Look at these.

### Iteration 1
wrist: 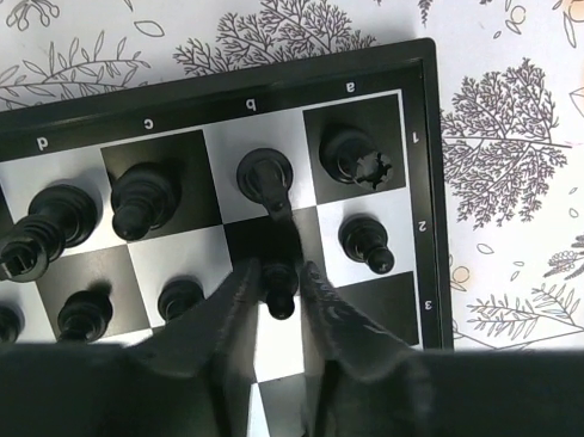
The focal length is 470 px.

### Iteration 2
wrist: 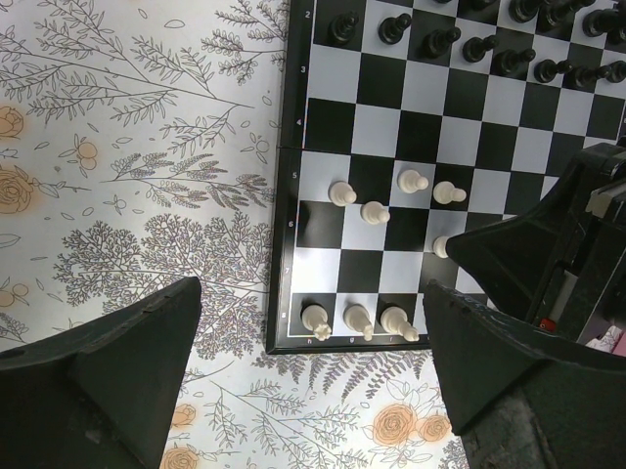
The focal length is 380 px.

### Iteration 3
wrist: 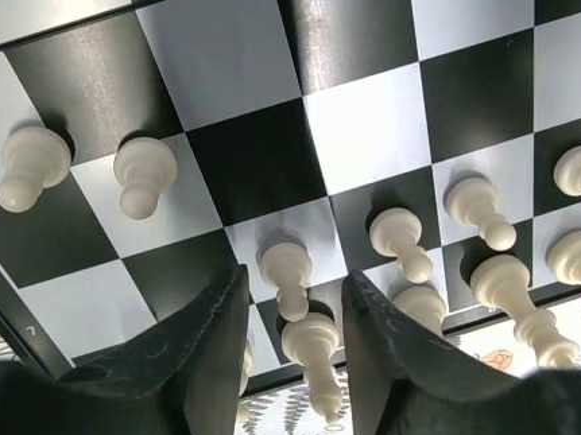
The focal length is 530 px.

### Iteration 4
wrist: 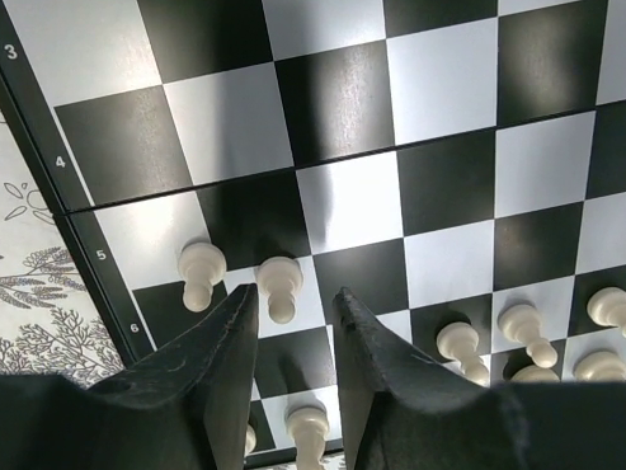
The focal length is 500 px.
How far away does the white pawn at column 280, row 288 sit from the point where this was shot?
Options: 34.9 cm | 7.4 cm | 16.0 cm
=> 16.0 cm
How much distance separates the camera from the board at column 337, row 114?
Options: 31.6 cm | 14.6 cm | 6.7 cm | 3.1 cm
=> 14.6 cm
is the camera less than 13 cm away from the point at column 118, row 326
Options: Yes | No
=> No
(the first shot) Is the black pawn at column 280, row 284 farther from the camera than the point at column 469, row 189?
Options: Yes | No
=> No
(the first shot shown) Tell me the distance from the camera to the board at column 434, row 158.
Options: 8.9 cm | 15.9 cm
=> 15.9 cm
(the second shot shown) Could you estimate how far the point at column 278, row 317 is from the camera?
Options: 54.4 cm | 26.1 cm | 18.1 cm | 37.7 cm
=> 26.1 cm
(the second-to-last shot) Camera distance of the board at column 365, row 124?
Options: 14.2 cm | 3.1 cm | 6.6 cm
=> 14.2 cm
